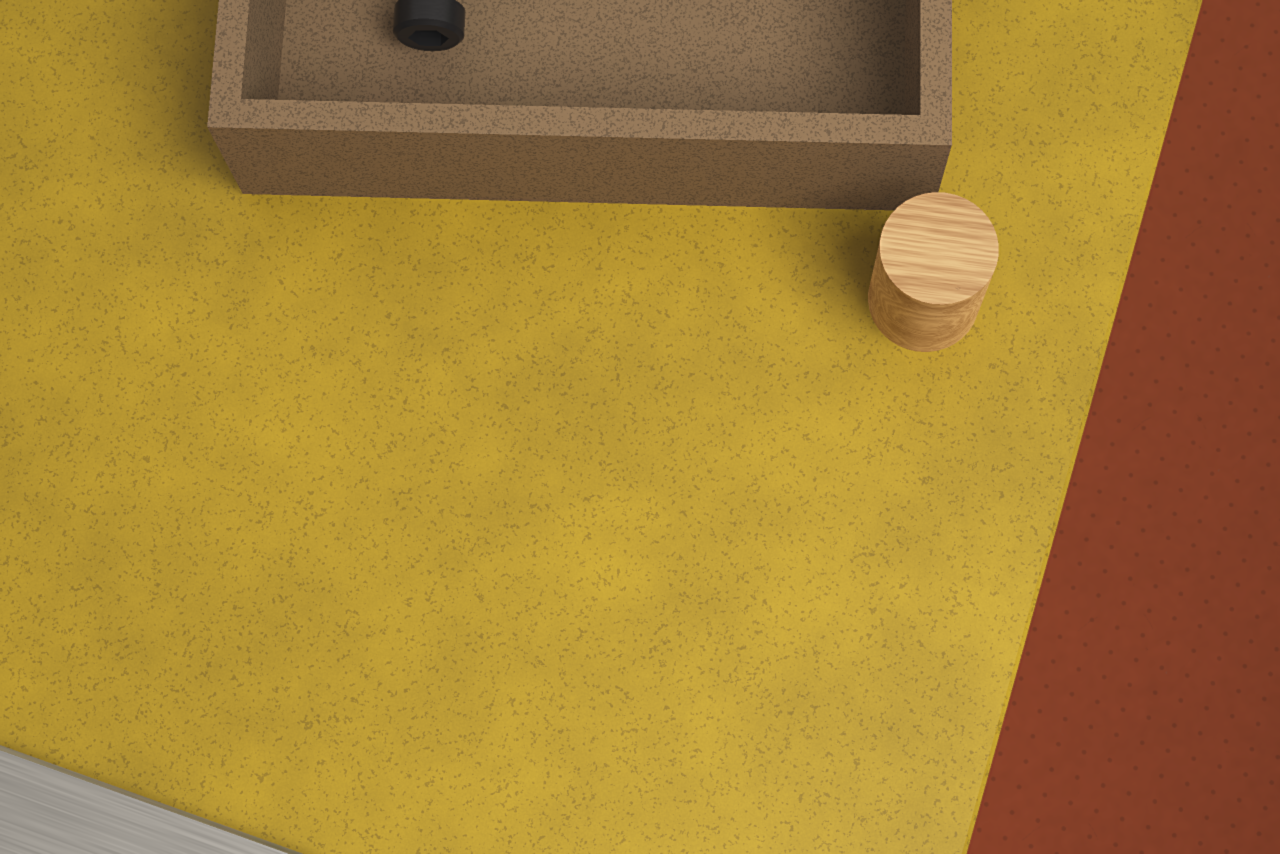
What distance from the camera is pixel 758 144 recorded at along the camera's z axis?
3.010 ft

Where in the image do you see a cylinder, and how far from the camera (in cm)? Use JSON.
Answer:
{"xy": [932, 271], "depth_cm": 90.8}

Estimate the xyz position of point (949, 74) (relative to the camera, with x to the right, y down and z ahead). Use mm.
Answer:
(125, -142, 919)

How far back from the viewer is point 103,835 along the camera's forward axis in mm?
910

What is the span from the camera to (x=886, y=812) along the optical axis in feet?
3.01

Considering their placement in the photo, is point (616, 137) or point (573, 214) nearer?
point (616, 137)

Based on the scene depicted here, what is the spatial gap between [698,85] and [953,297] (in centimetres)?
16.8

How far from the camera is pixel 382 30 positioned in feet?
3.31

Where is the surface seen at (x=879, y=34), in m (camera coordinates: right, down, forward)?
(0.105, -0.173, 1.002)

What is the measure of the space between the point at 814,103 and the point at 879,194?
5.7 cm

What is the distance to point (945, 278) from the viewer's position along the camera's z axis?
907mm

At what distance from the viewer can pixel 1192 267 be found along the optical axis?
195.8 cm

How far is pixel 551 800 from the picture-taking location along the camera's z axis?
36.26 inches

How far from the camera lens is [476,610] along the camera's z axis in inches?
37.09

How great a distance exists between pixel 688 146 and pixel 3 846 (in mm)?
393

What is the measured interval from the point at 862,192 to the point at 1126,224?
117mm
